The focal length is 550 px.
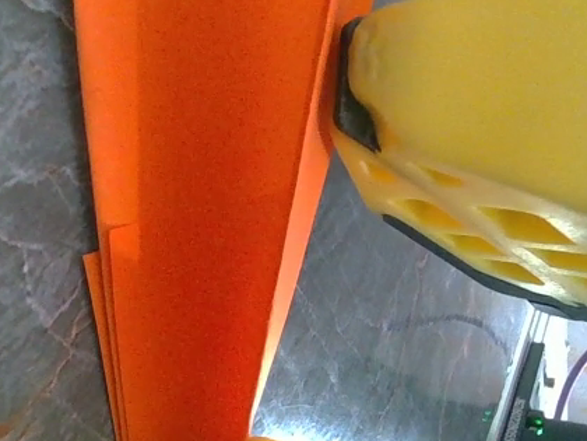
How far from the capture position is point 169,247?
0.08 metres

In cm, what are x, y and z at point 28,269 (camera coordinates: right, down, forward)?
(-3.4, 0.6, 6.6)

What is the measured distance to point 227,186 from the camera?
0.280 feet

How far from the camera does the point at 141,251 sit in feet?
0.26

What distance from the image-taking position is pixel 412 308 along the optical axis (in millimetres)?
194

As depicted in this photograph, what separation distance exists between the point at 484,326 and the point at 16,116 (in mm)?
271

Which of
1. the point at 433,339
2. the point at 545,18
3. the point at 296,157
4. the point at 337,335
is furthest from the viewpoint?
the point at 433,339

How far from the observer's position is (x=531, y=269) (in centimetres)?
9.4

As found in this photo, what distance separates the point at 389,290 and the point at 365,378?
0.099 feet

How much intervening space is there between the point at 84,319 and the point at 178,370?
1.8 centimetres

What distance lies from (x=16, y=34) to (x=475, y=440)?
0.29m

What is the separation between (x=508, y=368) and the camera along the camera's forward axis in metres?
0.35

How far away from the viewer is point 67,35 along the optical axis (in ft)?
0.24

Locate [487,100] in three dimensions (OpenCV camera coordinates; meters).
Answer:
(0.022, -0.014, 0.067)

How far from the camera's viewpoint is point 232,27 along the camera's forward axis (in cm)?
8.2

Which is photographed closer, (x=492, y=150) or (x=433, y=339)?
(x=492, y=150)

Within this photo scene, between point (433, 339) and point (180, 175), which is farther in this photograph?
point (433, 339)

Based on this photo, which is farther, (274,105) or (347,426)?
(347,426)

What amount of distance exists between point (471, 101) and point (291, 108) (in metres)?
0.03

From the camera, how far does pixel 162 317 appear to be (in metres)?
0.08

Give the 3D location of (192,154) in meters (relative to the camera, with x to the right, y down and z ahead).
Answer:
(-0.015, -0.010, 0.083)

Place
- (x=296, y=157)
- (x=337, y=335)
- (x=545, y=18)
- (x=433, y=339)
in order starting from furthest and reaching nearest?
(x=433, y=339) → (x=337, y=335) → (x=296, y=157) → (x=545, y=18)
